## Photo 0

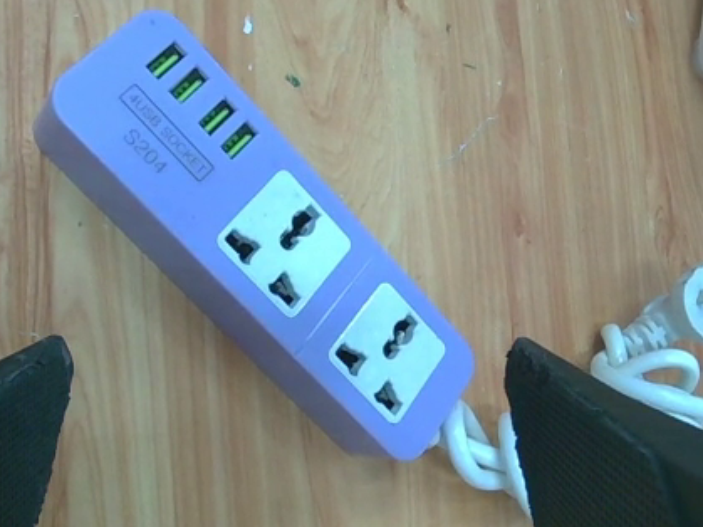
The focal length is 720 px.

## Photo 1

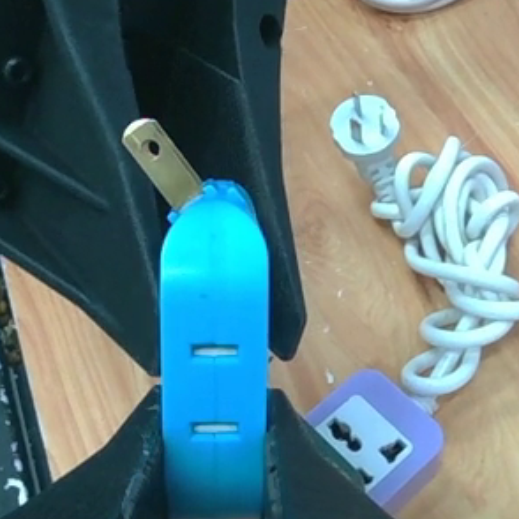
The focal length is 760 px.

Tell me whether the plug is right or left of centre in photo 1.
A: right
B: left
A
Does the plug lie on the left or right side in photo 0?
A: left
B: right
A
